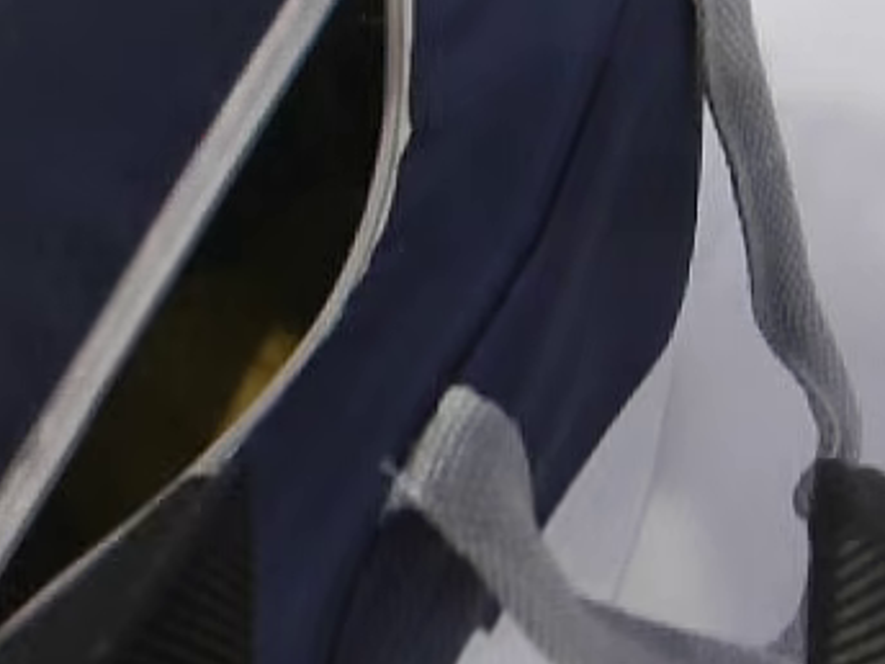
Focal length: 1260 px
<question>Does the ray from the fingers go within 3.4 centimetres of the grey strap at [464, 477]? Format: JSON</question>
<answer>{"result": true}</answer>
<question>State whether the bag at [155, 644] appears left or right of the gripper. Format: JSON</question>
<answer>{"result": "left"}</answer>
<question>How far is the grey strap at [464, 477] beyond where the jaws currently end, along the gripper axis, in centimetres? Format: JSON</question>
<answer>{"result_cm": 4.0}</answer>
